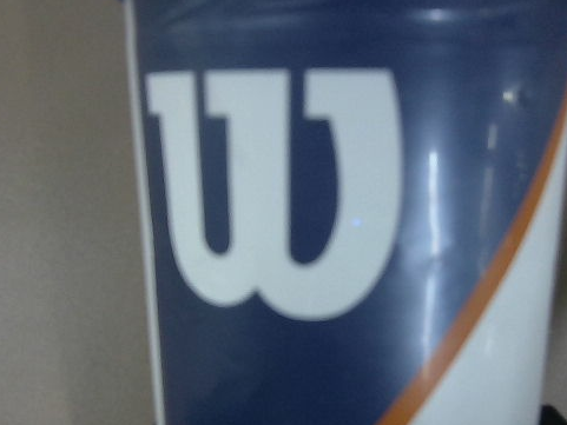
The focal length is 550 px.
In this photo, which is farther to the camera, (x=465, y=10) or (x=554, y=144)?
(x=554, y=144)

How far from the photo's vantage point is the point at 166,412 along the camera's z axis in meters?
0.103

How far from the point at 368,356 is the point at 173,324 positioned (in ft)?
0.114

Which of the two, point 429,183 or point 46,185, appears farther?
point 46,185

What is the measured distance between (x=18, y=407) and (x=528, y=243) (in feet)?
0.473

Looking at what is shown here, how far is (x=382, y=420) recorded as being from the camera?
8.6 cm

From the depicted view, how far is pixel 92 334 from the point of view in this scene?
0.503 ft

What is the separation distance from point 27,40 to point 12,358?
8.6cm

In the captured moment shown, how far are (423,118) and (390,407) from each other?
0.046 meters

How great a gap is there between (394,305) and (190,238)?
1.35 inches

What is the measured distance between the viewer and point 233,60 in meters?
0.080

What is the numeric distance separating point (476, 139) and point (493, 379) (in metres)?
0.044

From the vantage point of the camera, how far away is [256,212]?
83 millimetres

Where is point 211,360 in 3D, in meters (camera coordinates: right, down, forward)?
(-0.012, 0.025, 0.091)

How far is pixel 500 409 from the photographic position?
0.099 m

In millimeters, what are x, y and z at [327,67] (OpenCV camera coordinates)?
(6, -20, 77)

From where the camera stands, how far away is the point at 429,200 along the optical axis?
82 mm

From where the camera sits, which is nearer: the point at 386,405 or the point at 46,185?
the point at 386,405

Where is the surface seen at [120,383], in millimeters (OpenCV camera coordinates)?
(-46, 48, 156)

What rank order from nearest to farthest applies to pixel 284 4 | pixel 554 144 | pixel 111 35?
pixel 284 4
pixel 554 144
pixel 111 35

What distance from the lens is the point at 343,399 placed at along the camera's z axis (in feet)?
0.279

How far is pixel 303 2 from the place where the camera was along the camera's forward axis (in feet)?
0.250

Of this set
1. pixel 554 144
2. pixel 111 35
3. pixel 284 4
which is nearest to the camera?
pixel 284 4
